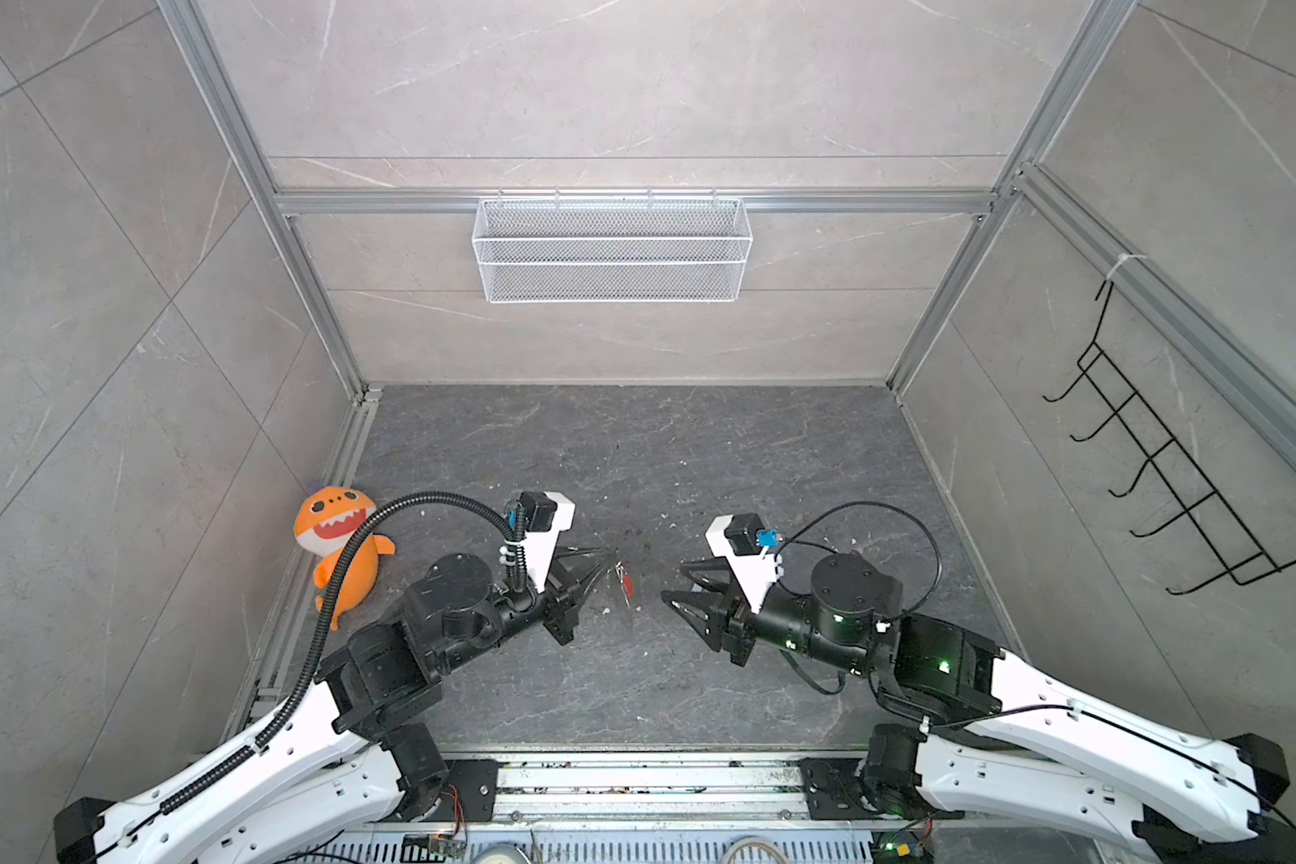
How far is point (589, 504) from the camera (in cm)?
103.9
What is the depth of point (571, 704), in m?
0.822
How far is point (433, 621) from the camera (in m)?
0.460
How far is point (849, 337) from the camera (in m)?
1.174
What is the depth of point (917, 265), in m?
1.042
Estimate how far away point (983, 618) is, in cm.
90.9
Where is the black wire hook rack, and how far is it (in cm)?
(1145, 433), 72.2 cm
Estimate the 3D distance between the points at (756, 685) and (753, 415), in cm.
54.3
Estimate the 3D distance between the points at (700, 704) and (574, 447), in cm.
51.4
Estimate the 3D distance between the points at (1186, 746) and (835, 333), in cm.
85.5
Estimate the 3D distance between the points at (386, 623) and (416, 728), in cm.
24.4
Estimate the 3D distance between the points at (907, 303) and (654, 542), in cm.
68.5
